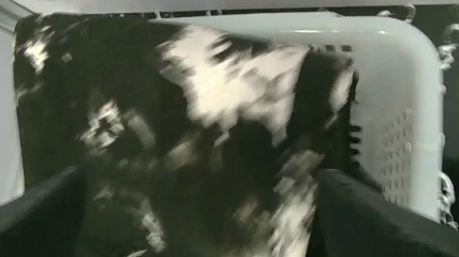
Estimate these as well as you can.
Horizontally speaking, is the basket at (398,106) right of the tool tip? Yes.
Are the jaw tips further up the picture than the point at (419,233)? Yes.
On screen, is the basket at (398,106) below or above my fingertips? Above.
